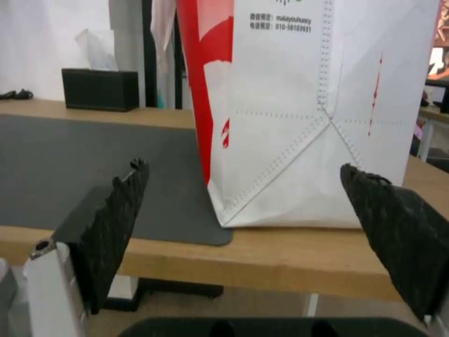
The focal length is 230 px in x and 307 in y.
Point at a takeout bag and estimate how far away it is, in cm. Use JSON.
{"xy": [304, 116], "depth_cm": 22.9}
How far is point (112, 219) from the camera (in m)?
0.09
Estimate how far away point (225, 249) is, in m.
0.23
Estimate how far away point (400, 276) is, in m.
0.08
